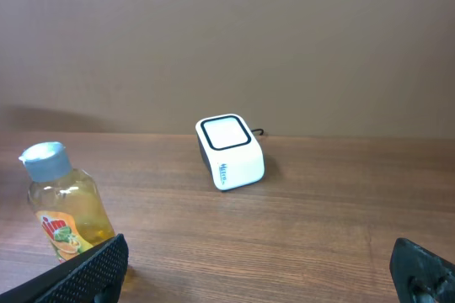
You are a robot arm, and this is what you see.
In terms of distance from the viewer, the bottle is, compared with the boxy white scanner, closer.
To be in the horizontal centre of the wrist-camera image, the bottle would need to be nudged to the right.
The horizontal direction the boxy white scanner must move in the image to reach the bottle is left.
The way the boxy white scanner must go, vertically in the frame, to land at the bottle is down.
